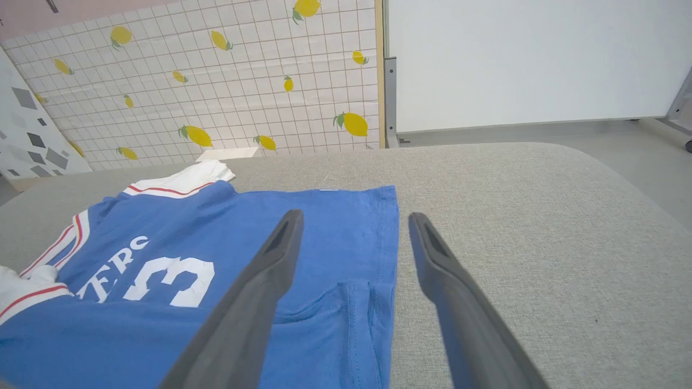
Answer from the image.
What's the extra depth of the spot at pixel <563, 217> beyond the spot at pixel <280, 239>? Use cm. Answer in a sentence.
It's 18.9 cm farther away.
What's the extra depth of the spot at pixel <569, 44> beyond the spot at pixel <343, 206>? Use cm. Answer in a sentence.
It's 48.1 cm farther away.
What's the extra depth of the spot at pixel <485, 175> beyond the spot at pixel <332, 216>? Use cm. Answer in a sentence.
It's 4.8 cm farther away.
